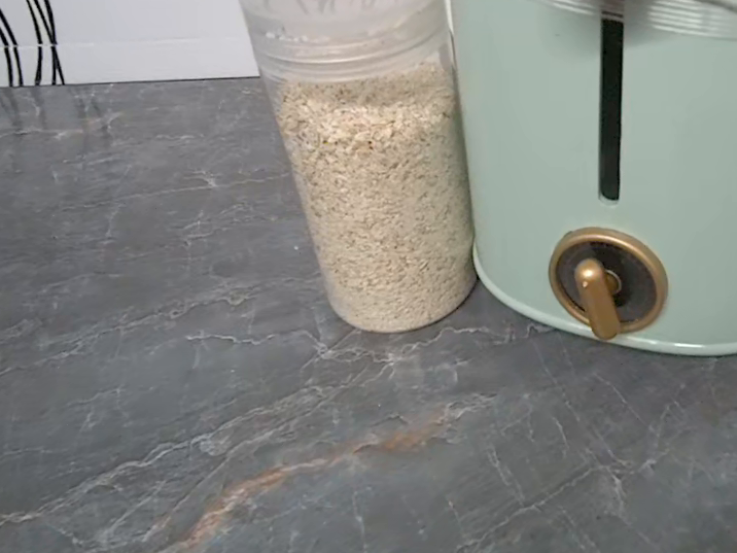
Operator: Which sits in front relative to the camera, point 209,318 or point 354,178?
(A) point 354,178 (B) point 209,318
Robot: (A)
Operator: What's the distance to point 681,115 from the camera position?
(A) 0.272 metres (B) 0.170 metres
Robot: (B)
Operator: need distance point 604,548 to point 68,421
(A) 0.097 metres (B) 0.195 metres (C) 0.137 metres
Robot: (B)
